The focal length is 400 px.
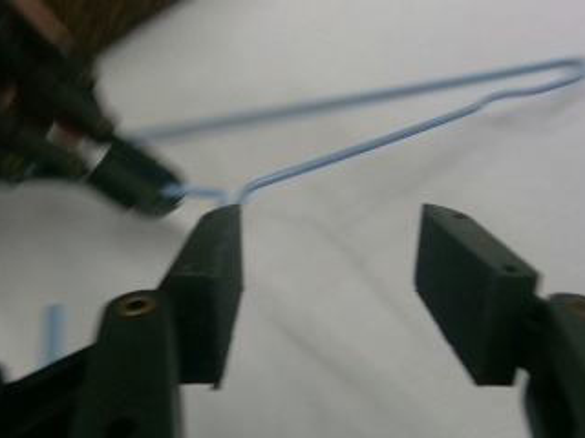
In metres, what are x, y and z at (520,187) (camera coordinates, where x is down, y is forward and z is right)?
(-0.017, 0.207, 0.119)

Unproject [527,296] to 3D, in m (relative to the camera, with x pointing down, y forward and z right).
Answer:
(0.014, 0.070, 0.042)

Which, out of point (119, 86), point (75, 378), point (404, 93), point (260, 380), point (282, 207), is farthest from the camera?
point (119, 86)

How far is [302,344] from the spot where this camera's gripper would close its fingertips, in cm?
9.4

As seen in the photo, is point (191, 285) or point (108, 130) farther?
point (108, 130)

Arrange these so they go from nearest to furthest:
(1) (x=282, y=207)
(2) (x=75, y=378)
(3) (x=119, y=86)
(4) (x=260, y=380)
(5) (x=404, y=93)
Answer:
(2) (x=75, y=378)
(4) (x=260, y=380)
(1) (x=282, y=207)
(5) (x=404, y=93)
(3) (x=119, y=86)

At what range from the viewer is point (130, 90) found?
290 millimetres

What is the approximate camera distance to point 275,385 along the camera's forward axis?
0.18 metres

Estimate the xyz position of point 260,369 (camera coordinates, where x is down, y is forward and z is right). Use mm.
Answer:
(71, 188, -15)

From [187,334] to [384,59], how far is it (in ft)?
0.80

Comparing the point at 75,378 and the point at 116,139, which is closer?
the point at 75,378

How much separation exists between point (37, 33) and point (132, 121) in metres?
0.11

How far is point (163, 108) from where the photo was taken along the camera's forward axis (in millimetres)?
277

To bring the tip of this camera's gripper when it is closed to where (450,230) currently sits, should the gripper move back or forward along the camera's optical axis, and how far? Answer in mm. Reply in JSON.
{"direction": "back", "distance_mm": 25}

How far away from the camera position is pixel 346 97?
0.833ft

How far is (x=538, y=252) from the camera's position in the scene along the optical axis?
0.19m

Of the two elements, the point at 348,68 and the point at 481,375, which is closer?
the point at 481,375

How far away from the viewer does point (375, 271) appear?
0.20 m

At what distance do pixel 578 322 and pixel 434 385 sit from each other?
125 mm

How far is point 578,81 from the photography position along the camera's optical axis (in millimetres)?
230

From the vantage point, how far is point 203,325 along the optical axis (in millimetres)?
72

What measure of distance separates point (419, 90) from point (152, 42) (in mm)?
208

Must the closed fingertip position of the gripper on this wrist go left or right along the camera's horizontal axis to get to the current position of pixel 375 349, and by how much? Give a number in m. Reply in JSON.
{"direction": "right", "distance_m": 0.029}

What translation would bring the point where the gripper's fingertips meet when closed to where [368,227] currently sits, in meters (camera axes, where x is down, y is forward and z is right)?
(-0.002, 0.099, 0.031)

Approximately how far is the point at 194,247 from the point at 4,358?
0.651 ft

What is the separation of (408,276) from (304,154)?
0.310ft

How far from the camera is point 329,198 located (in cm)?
22.3
